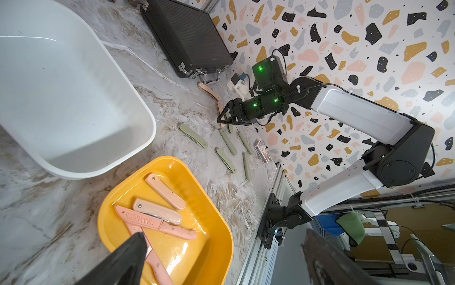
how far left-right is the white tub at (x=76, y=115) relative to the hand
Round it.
Roughly 24 cm to the left for the white tub.

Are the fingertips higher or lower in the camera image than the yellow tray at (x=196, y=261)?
The fingertips are higher in the camera image.

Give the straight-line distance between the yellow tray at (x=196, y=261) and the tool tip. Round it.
Approximately 29 cm.

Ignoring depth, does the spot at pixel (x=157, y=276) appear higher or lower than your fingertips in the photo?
In the photo, the spot at pixel (x=157, y=276) appears lower than the fingertips.

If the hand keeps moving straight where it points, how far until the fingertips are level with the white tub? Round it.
Close to 19 cm.

